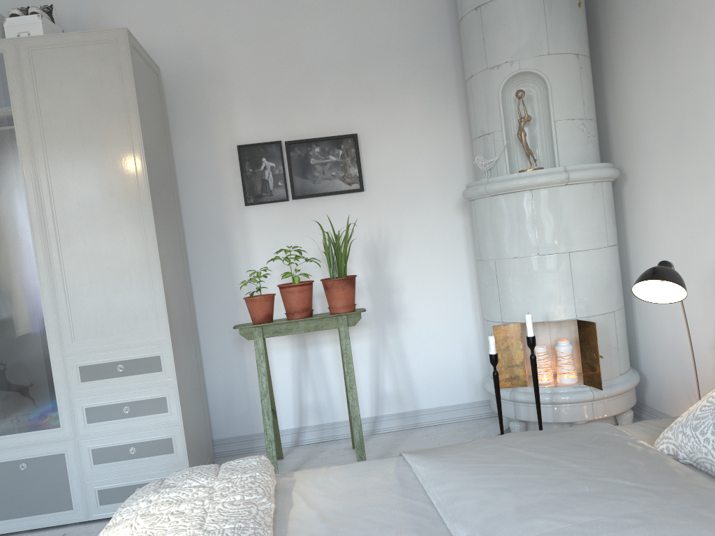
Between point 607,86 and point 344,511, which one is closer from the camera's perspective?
point 344,511

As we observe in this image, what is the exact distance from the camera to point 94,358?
9.10 ft

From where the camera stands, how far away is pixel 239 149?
11.5 ft

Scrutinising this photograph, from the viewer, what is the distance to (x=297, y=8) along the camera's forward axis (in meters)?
3.50

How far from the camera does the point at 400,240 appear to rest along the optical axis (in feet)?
11.8

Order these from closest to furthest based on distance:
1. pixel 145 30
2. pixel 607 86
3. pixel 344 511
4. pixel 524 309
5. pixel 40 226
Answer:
pixel 344 511 → pixel 40 226 → pixel 524 309 → pixel 607 86 → pixel 145 30

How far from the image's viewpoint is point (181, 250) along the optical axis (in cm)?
332

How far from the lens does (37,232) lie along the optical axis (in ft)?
8.96

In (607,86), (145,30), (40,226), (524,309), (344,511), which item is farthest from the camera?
(145,30)

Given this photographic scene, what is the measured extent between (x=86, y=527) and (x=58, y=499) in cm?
18

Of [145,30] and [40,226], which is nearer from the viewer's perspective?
[40,226]

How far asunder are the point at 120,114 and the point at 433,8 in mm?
1894

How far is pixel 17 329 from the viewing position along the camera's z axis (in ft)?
16.2

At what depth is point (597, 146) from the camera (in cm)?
305

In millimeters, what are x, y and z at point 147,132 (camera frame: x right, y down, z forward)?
(-978, -686, 2886)

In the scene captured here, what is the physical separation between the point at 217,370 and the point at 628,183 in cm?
244

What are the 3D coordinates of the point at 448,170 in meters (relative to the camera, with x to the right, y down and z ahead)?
(0.53, -0.64, 3.62)

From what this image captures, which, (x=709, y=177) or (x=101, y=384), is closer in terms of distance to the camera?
(x=709, y=177)

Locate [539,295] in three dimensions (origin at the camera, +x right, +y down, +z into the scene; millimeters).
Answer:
(862, 77, 2934)

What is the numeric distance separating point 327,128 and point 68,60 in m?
1.38

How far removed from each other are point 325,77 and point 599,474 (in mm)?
2865

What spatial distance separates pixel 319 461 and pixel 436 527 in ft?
6.99

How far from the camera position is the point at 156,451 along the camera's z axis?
2820 mm
